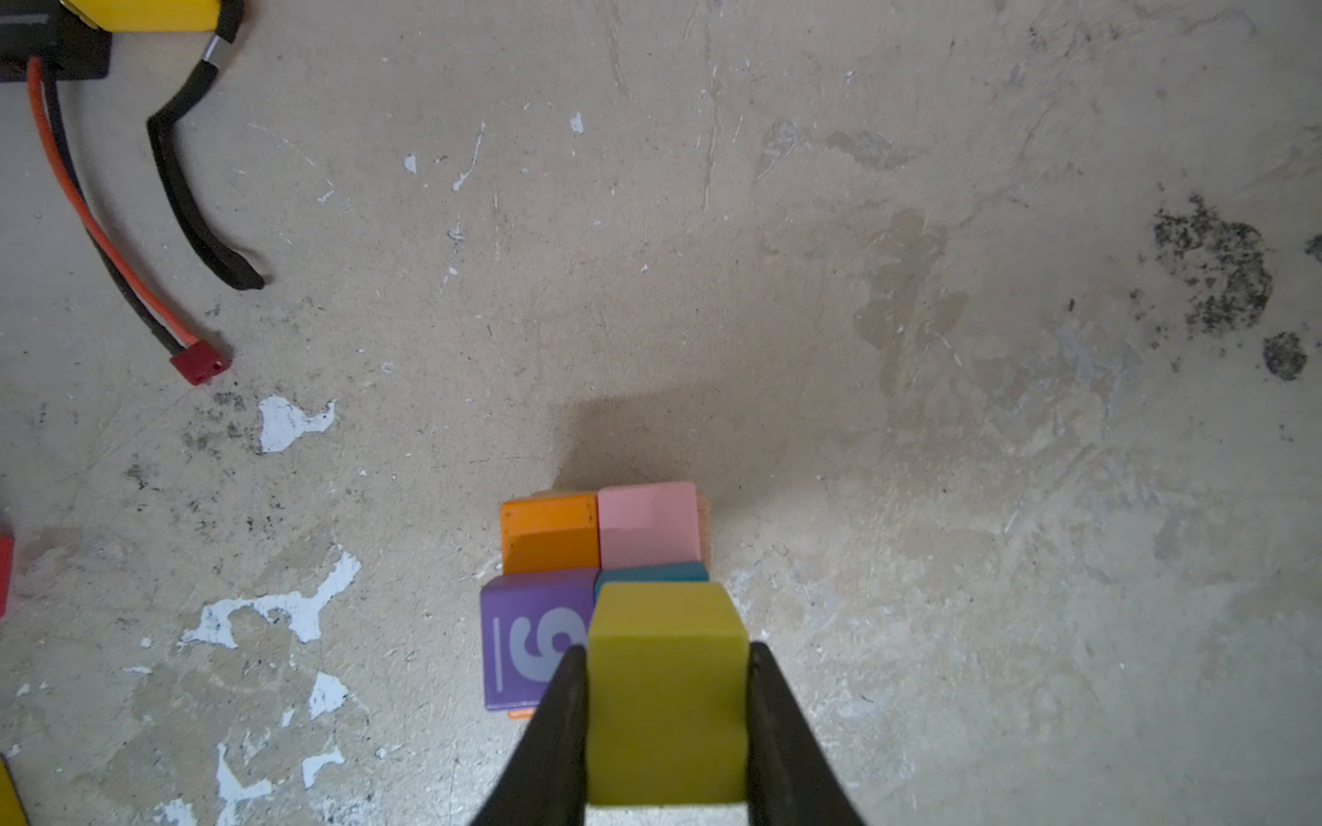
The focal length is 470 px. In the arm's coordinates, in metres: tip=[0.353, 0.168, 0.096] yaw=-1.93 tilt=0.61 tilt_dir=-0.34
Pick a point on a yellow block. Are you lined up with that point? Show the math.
Yellow block: pixel (665, 714)
Where the gripper would land if lowered vertically: (654, 676)
Error right in the picture ≈ 0.002 m
Error up in the picture ≈ -0.005 m
Picture right, in the arm's axes = (cos(yaw), sin(yaw)) = (cos(-1.93), sin(-1.93)) = (-0.352, -0.936)
Picture up, in the arm's axes = (-sin(yaw), cos(yaw)) = (0.936, -0.352)
Move = error right · picture right + error up · picture up = 0.002 · (-0.352, -0.936) + (-0.005) · (0.936, -0.352) = (-0.005, 0.000) m
New position = tip + move = (0.353, 0.168) + (-0.005, 0.000) = (0.348, 0.168) m
Distance to move = √((-0.005)² + 0.000²) = 0.005 m
Lined up (within 0.02 m)? 0.005 < 0.02, so yes
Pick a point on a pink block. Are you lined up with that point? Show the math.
Pink block: pixel (646, 525)
Where the gripper would land if lowered vertically: (654, 676)
Error right in the picture ≈ -0.003 m
Error up in the picture ≈ 0.025 m
Picture right, in the arm's axes = (cos(yaw), sin(yaw)) = (cos(-1.93), sin(-1.93)) = (-0.352, -0.936)
Picture up, in the arm's axes = (-sin(yaw), cos(yaw)) = (0.936, -0.352)
Move = error right · picture right + error up · picture up = -0.003 · (-0.352, -0.936) + 0.025 · (0.936, -0.352) = (0.024, -0.006) m
New position = tip + move = (0.353, 0.168) + (0.024, -0.006) = (0.377, 0.162) m
Distance to move = √(0.024² + (-0.006)²) = 0.025 m
Lined up (within 0.02 m)? 0.025 ≥ 0.02, so no
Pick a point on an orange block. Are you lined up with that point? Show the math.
Orange block: pixel (549, 532)
Where the gripper would land if lowered vertically: (654, 676)
Error right in the picture ≈ -0.032 m
Error up in the picture ≈ 0.022 m
Picture right, in the arm's axes = (cos(yaw), sin(yaw)) = (cos(-1.93), sin(-1.93)) = (-0.352, -0.936)
Picture up, in the arm's axes = (-sin(yaw), cos(yaw)) = (0.936, -0.352)
Move = error right · picture right + error up · picture up = -0.032 · (-0.352, -0.936) + 0.022 · (0.936, -0.352) = (0.032, 0.022) m
New position = tip + move = (0.353, 0.168) + (0.032, 0.022) = (0.385, 0.190) m
Distance to move = √(0.032² + 0.022²) = 0.039 m
Lined up (within 0.02 m)? 0.039 ≥ 0.02, so no
